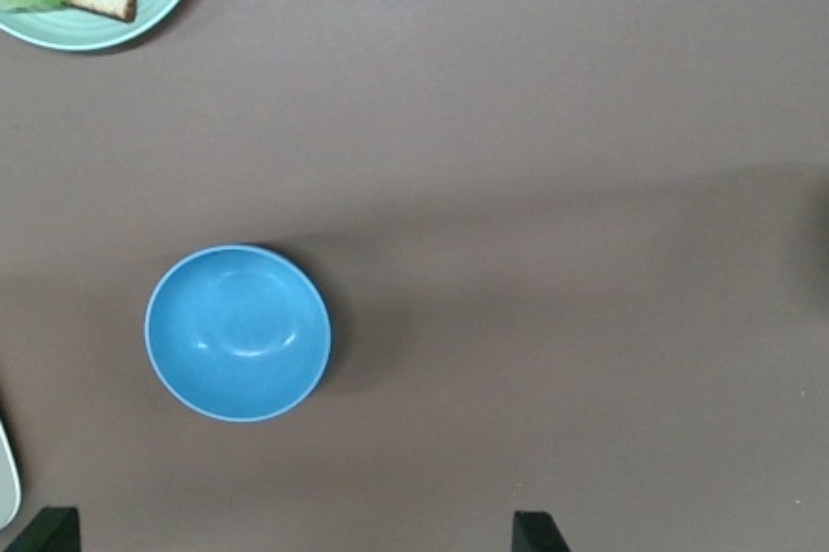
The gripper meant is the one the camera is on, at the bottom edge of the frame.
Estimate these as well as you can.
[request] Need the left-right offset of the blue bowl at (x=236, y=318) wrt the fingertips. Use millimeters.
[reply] Left: 76 millimeters
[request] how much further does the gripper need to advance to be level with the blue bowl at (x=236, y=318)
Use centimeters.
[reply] 40.7 centimeters
